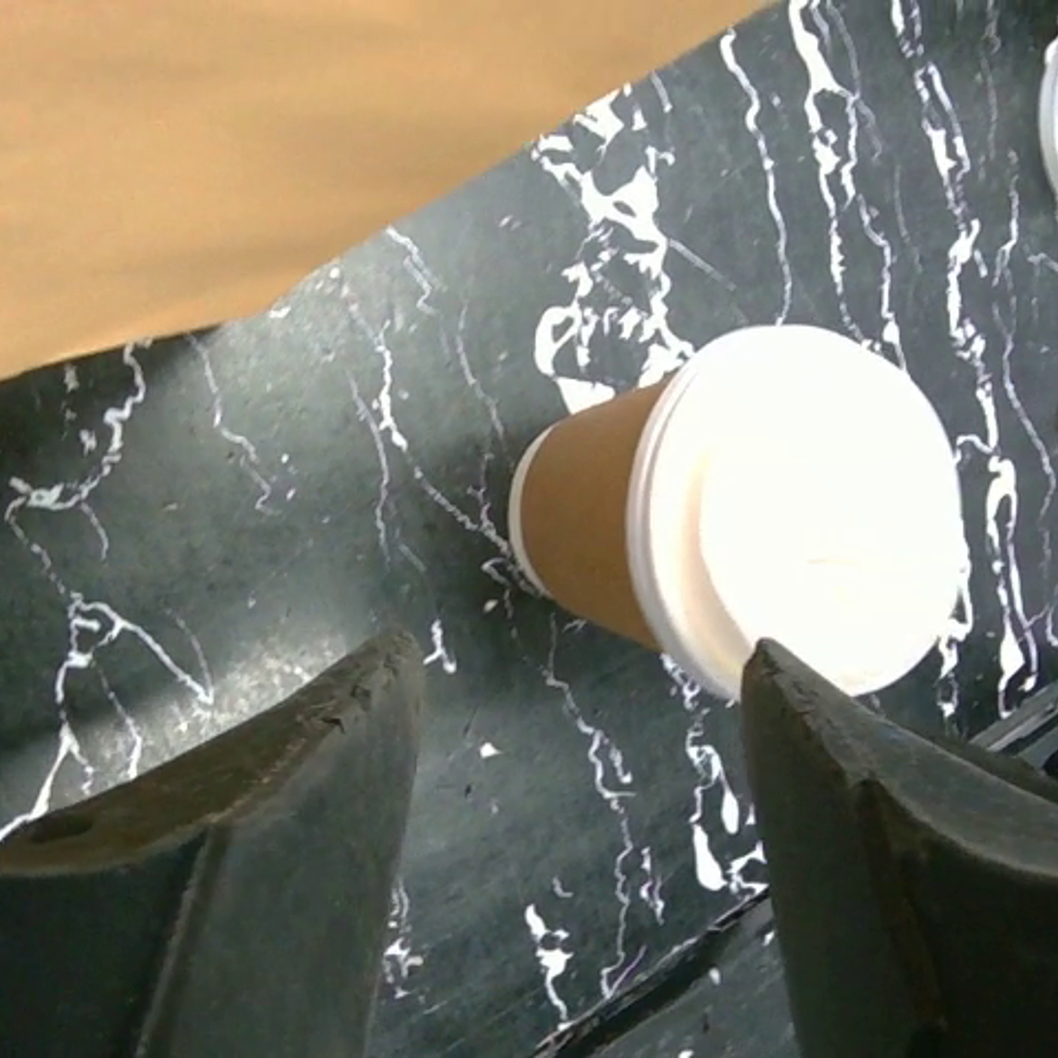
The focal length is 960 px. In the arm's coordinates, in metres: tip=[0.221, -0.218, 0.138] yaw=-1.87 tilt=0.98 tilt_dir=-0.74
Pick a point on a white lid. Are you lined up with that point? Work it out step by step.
White lid: pixel (794, 486)
Going straight down, the gripper lands at: (326, 592)
Error right in the picture: about 0.070 m
Error up in the picture: about 0.028 m
Picture right, in the arm's axes = (cos(yaw), sin(yaw)) = (cos(-1.87), sin(-1.87)) = (-0.295, -0.956)
Picture up, in the arm's axes = (-sin(yaw), cos(yaw)) = (0.956, -0.295)
Move = error right * picture right + error up * picture up = 0.070 * (-0.295, -0.956) + 0.028 * (0.956, -0.295) = (0.006, -0.075) m
Goal = tip + move = (0.221, -0.218) + (0.006, -0.075) = (0.227, -0.293) m
Distance to move = sqrt(0.006^2 + (-0.075)^2) = 0.075 m
Lined up (within 0.02 m)? 0.075 >= 0.02, so no
